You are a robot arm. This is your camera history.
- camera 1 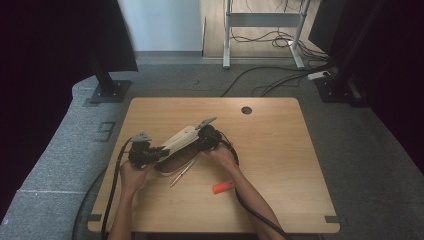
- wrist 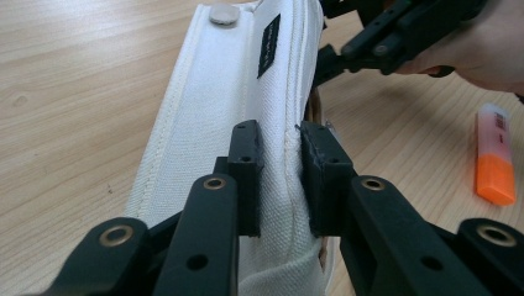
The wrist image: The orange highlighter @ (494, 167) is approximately 2.8 cm in width.
